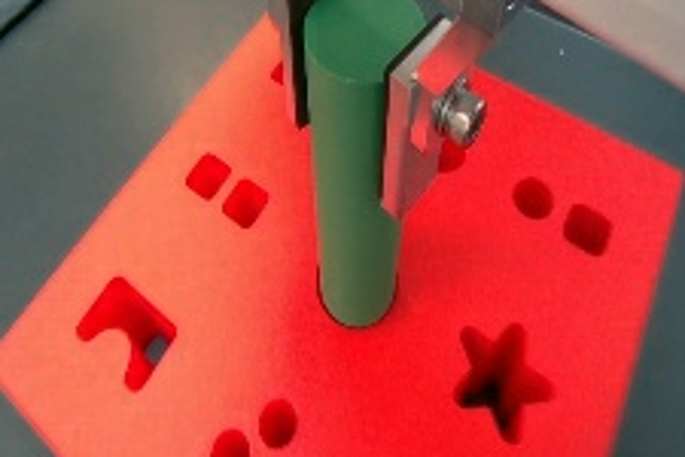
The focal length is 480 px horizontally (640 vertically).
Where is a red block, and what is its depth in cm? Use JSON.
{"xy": [260, 452], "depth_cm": 17.9}
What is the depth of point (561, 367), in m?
0.185
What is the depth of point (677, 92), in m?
0.303
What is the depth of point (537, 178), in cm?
22.2
